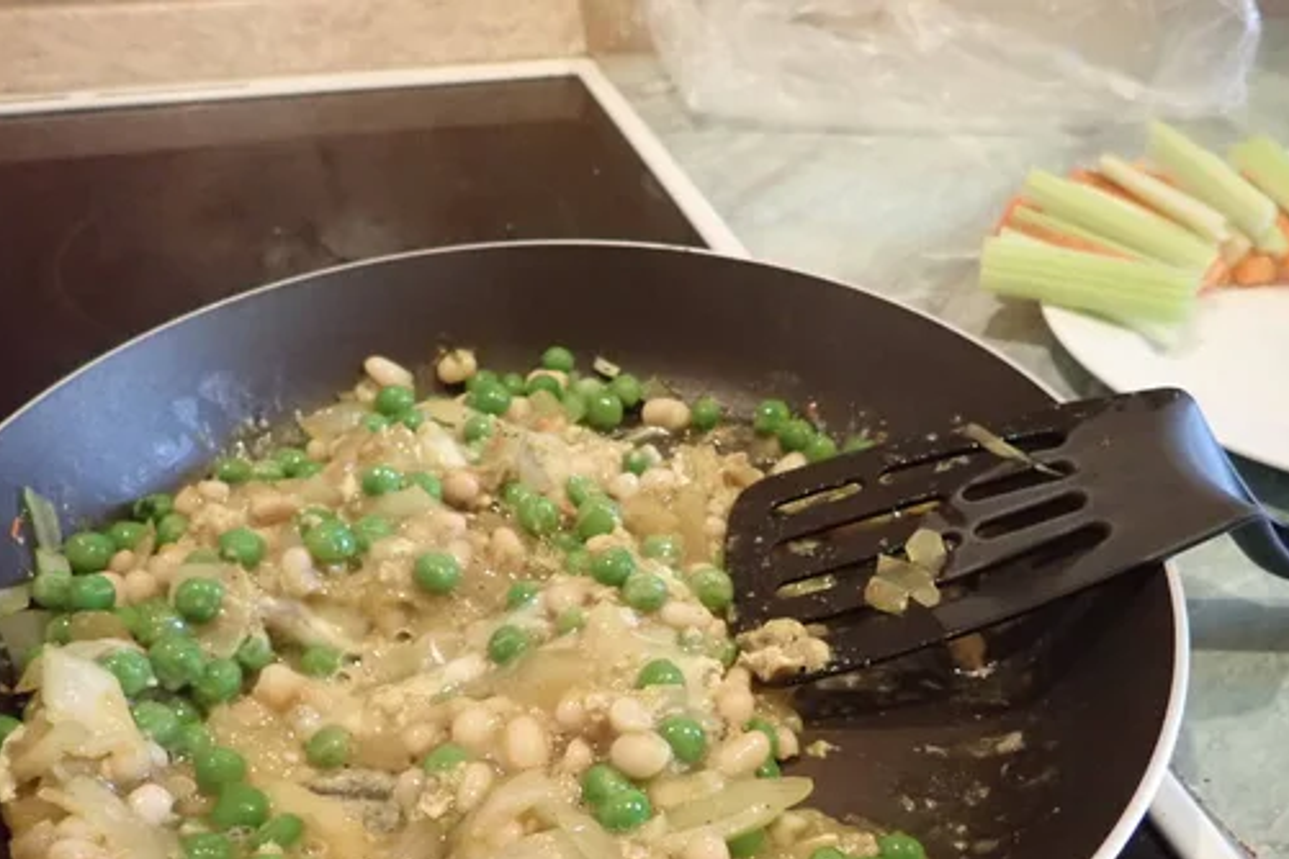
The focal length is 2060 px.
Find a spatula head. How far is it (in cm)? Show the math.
Location: (984, 520)
Opposite edges: (737, 577), (1231, 464)
Size in pixels = sqrt((1231 - 737)^2 + (577 - 464)^2) = 507 px
Actual size ≈ 11.6 cm
Distance from the camera = focal length * actual size / size in pixels = 2060 * 11.6 / 507 = 47.1 cm
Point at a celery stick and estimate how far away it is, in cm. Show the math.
Location: (1087, 281)
Opposite edges: (981, 261), (1192, 299)
Size in pixels = sqrt((1192 - 981)^2 + (299 - 261)^2) = 214 px
Actual size ≈ 6.1 cm
Distance from the camera = focal length * actual size / size in pixels = 2060 * 6.1 / 214 = 58.7 cm
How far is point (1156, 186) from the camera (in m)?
0.634
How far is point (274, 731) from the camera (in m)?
0.476
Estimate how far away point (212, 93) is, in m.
0.741
